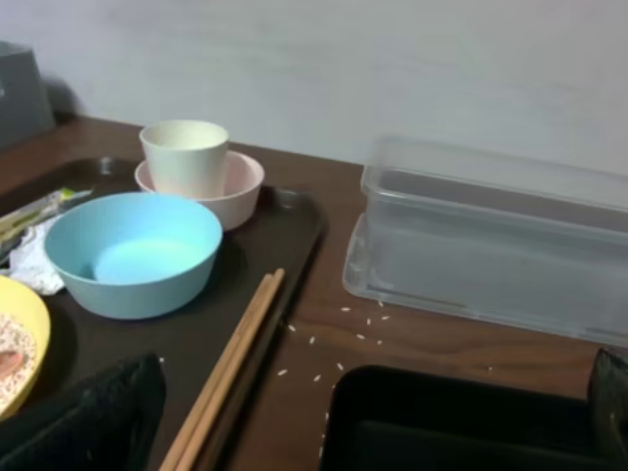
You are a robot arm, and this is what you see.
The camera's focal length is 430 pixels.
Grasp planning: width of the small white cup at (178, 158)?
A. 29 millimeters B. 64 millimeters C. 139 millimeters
B
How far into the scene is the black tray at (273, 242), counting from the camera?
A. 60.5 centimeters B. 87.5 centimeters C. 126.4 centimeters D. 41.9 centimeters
D
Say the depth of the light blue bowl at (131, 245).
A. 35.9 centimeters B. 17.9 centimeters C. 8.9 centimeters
A
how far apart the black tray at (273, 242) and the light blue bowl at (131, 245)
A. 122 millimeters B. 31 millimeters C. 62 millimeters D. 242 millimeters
A
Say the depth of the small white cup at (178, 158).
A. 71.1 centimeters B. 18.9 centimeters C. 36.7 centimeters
C
